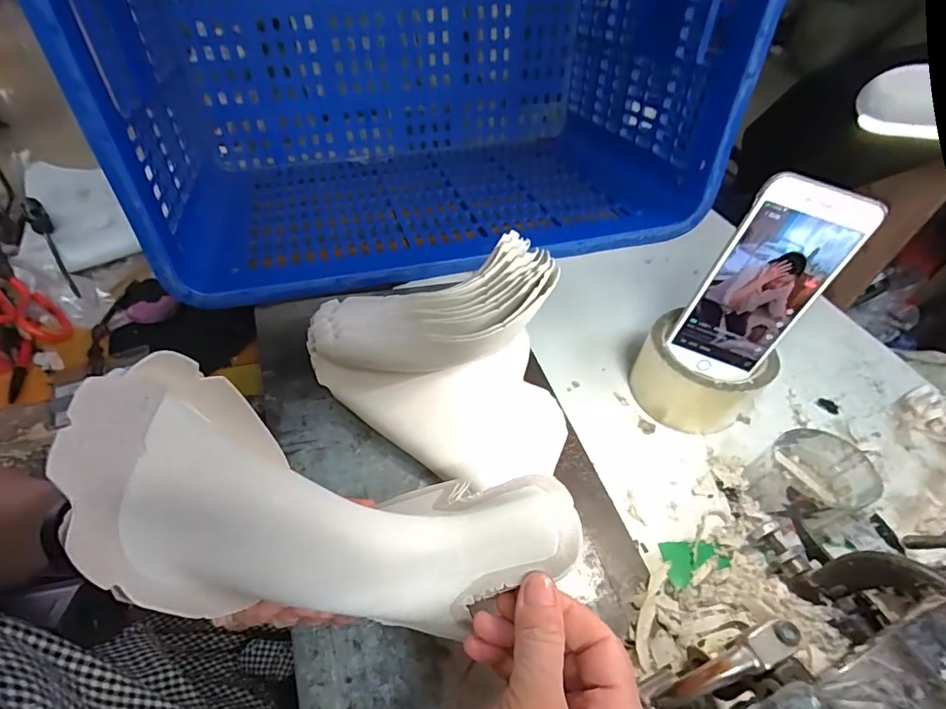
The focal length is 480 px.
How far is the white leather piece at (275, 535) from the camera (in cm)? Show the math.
Opposite edges: (71, 402), (569, 570)
Actual size across the view ≈ 21.1 cm
Apparent size = √((569 − 71)² + (570 − 402)²) = 526 px
Depth = focal length × actual size ÷ apparent size = 480 × 21.1 ÷ 526 = 19.3 cm
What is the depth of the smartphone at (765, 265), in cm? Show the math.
Opposite edges: (841, 187), (688, 369)
Actual size across the view ≈ 18.2 cm
Apparent size = √((841 − 688)² + (369 − 187)²) = 238 px
Depth = focal length × actual size ÷ apparent size = 480 × 18.2 ÷ 238 = 36.7 cm
